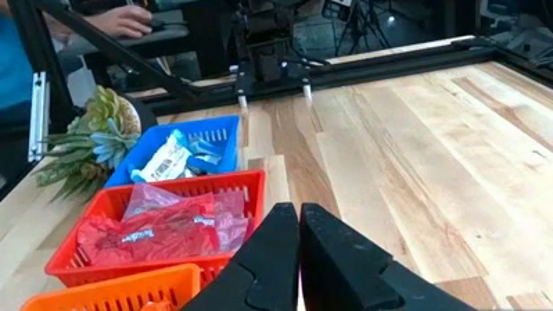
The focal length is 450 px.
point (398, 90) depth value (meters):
0.686
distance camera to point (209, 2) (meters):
1.142
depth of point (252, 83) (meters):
0.758
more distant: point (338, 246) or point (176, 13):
point (176, 13)
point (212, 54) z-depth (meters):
1.204
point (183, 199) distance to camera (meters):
0.388
